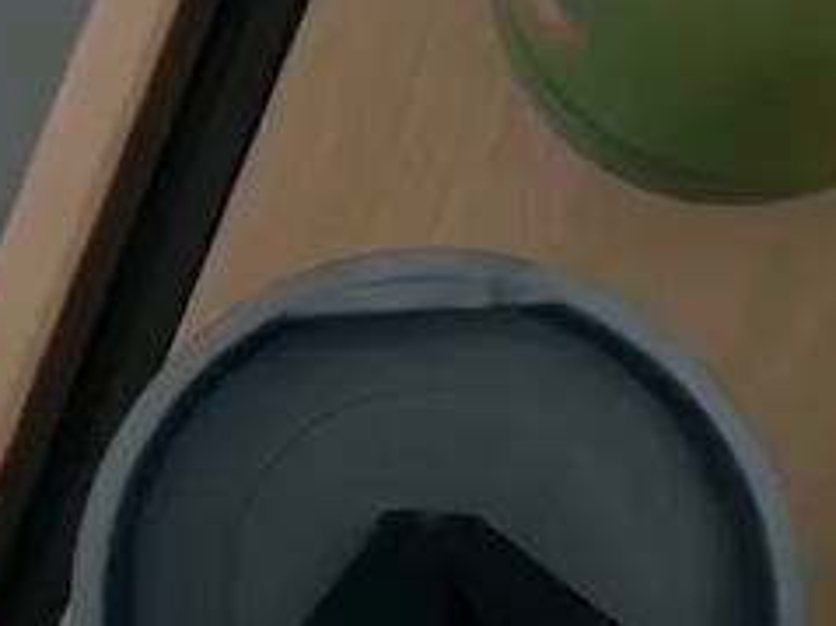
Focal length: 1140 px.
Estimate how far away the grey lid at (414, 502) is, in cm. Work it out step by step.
Actual span: about 6.5 cm
Opposite edges: (80, 532), (767, 472)
Apparent span = sqrt((767 - 80)^2 + (532 - 472)^2) = 690 px
Depth = focal length * actual span / apparent span = 1140 * 6.5 / 690 = 10.7 cm
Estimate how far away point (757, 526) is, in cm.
10.5
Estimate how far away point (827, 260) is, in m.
0.152
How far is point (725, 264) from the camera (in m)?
0.153
